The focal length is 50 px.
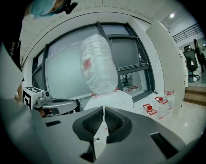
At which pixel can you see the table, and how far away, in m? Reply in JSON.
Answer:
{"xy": [109, 97], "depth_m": 0.319}

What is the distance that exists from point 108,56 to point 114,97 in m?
0.281

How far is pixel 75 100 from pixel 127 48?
1.429 m

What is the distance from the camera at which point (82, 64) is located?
0.322 meters

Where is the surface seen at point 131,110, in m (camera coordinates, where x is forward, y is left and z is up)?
(0.274, -0.186, -0.189)

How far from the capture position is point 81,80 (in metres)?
0.925

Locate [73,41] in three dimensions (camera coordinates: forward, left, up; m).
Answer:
(0.886, 0.747, 1.047)

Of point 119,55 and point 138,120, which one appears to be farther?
point 119,55

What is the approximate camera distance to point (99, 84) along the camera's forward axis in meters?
0.272

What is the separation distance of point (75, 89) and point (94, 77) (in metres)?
0.852

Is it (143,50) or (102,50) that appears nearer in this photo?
(102,50)

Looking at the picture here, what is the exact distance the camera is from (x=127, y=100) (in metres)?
0.273

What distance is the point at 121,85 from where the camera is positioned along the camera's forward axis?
2.796 feet

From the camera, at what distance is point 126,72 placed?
88.3cm

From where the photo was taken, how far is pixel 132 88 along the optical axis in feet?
5.169

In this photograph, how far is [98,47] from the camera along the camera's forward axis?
10.96 inches

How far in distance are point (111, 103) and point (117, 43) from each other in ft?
4.269

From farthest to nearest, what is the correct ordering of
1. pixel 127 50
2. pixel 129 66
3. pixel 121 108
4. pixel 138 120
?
pixel 127 50, pixel 129 66, pixel 121 108, pixel 138 120
